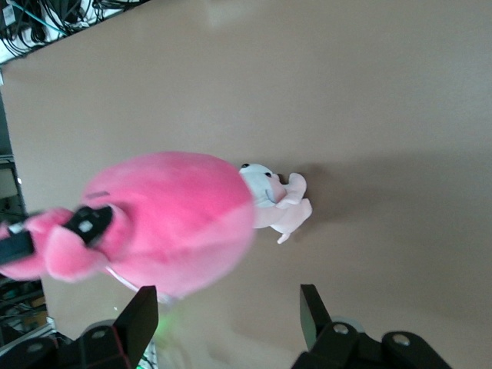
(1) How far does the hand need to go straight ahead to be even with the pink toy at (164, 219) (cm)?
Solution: 12.2
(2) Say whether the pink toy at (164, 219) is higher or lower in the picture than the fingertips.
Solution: higher
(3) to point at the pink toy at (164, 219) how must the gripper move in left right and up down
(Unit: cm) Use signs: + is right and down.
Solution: -6.7, -1.4
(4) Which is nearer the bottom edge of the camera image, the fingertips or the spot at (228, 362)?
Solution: the spot at (228, 362)
